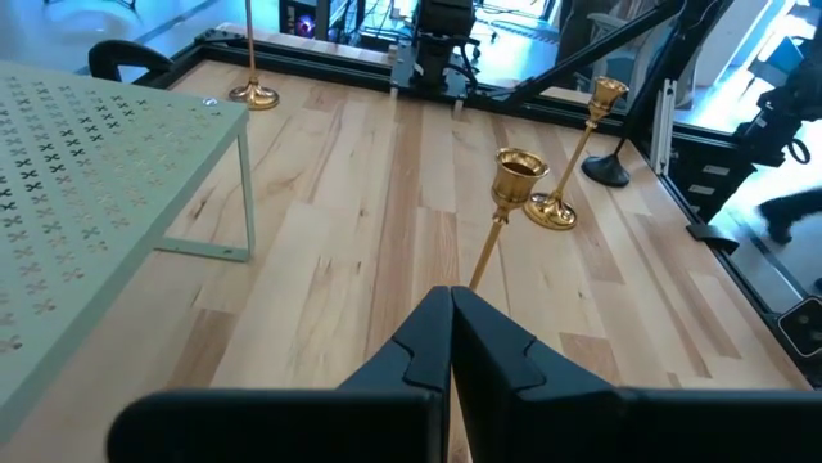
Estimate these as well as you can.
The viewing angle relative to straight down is 50 degrees.
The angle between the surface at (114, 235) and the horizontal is 0 degrees.
